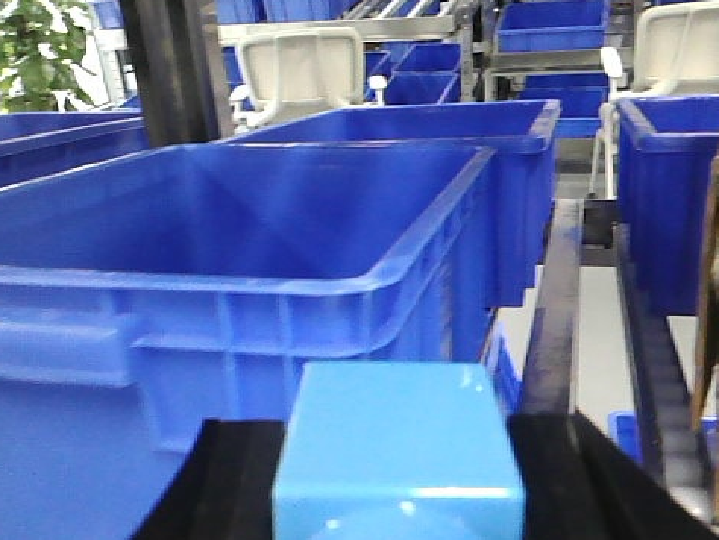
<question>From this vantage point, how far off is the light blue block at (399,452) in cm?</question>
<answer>Around 9.6 cm.</answer>
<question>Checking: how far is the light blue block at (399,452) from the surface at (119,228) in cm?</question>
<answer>Approximately 58.9 cm.</answer>
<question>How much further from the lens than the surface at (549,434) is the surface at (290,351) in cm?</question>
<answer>That's about 18.4 cm.</answer>
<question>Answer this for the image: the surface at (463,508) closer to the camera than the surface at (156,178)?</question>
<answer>Yep.</answer>
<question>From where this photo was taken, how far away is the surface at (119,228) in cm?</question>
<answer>64.4 cm.</answer>
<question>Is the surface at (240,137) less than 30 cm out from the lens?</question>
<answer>Nope.</answer>
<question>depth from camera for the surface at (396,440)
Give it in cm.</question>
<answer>Somewhere near 9.8 cm.</answer>
